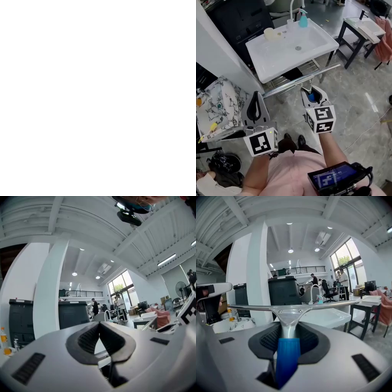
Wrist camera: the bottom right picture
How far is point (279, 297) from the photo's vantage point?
89.8 centimetres

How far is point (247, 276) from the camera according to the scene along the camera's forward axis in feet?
1.852

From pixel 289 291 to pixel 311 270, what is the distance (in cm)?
589.8

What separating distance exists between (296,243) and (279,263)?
2737 mm

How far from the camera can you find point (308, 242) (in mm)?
4194

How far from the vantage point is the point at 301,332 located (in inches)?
3.33

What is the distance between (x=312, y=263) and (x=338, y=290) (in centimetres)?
467.8

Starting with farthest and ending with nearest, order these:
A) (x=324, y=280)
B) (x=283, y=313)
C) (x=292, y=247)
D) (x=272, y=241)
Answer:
(x=292, y=247)
(x=272, y=241)
(x=324, y=280)
(x=283, y=313)

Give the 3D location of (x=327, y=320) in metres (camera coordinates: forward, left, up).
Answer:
(0.434, -0.290, -0.222)

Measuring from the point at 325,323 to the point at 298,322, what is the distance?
421 mm

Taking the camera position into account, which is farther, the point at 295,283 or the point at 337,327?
the point at 295,283

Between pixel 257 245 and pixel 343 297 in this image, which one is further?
pixel 343 297

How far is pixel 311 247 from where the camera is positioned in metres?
4.863

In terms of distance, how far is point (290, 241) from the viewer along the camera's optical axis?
3.946 metres

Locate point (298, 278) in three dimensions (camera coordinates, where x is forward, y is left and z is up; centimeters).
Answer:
(591.3, -43.1, 166.4)

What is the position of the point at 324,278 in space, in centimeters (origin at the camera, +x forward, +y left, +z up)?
(608.3, -342.7, 178.6)

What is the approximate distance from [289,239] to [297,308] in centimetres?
594.0

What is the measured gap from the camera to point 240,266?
1.088m

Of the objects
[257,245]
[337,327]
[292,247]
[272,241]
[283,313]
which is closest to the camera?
[283,313]

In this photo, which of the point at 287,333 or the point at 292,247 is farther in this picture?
the point at 292,247

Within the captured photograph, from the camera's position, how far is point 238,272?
1054mm

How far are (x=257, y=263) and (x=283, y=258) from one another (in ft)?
19.571

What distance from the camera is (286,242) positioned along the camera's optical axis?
4.235 meters
